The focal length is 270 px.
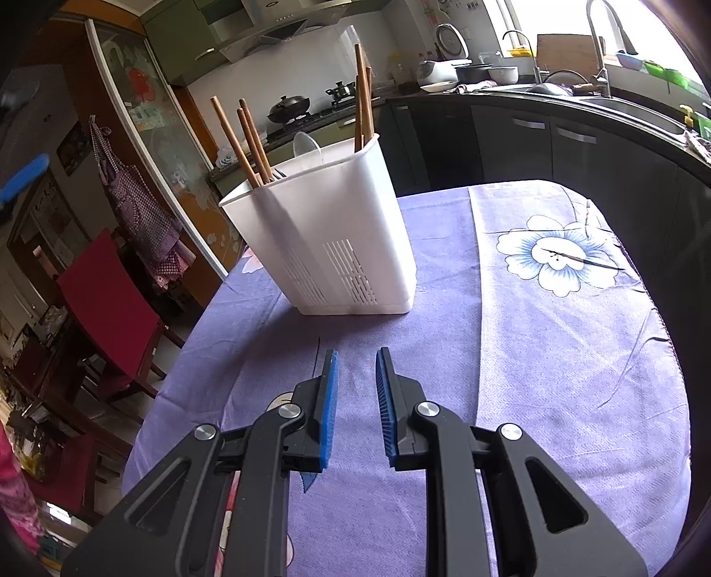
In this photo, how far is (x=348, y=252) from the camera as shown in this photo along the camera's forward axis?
218 millimetres

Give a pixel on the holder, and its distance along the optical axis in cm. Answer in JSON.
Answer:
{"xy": [338, 231], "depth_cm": 20.4}

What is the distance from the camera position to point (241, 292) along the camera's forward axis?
415 mm

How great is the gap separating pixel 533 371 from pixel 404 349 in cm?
11.2

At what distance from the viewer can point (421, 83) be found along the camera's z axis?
116.9cm

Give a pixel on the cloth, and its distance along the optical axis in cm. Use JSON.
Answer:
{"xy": [556, 355], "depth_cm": 16.9}

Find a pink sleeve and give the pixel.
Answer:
(12, 500)

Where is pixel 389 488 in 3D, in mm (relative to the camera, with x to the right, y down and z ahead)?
(25, 135, 152)

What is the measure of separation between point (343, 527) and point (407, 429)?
0.14m

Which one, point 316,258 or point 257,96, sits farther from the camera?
point 257,96

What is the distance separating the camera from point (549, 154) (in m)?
0.57

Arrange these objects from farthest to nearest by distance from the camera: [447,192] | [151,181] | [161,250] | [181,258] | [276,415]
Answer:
[181,258] > [161,250] > [151,181] > [447,192] > [276,415]

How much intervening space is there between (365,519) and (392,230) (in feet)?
0.70

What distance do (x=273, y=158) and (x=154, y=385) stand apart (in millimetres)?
1723

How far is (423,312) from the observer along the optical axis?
25.5 centimetres

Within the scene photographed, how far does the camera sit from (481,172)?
1022 mm

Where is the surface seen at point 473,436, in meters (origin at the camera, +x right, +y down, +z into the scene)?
(0.034, 0.041, 0.064)

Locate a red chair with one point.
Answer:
(111, 302)

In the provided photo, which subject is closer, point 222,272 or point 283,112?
point 222,272

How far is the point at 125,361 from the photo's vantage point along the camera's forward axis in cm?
88.8

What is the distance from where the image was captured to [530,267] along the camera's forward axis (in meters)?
0.24
